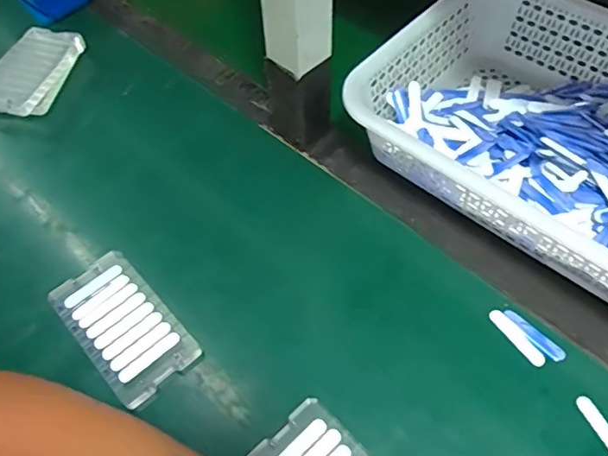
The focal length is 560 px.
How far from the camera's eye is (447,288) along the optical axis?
456 mm

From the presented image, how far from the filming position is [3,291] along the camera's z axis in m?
0.470

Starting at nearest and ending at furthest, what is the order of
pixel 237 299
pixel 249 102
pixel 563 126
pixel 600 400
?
pixel 600 400 < pixel 237 299 < pixel 563 126 < pixel 249 102

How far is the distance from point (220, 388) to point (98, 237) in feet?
0.642

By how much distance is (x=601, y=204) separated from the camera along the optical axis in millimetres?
451

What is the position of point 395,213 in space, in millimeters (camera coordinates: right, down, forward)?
(83, -13, 501)

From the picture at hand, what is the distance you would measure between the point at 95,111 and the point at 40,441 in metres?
0.401

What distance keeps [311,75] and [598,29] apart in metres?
0.294

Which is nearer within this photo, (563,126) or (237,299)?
(237,299)

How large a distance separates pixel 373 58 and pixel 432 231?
16.3 centimetres

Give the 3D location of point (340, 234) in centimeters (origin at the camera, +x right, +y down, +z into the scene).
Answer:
(3.3, 0.6, 49.1)

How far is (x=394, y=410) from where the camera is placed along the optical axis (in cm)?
40.4

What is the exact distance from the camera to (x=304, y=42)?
1.458ft

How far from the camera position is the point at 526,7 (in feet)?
1.863

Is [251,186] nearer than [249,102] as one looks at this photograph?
Yes

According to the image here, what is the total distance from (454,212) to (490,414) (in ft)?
0.586

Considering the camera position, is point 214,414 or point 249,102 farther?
point 249,102

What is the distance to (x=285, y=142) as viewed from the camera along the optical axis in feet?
1.814

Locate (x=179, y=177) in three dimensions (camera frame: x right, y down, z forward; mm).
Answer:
(-119, -48, 530)

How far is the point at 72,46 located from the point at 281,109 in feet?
0.902

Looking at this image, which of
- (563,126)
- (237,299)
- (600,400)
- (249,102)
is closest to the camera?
(600,400)

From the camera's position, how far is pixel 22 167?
579 mm

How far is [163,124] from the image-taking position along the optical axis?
0.569 m
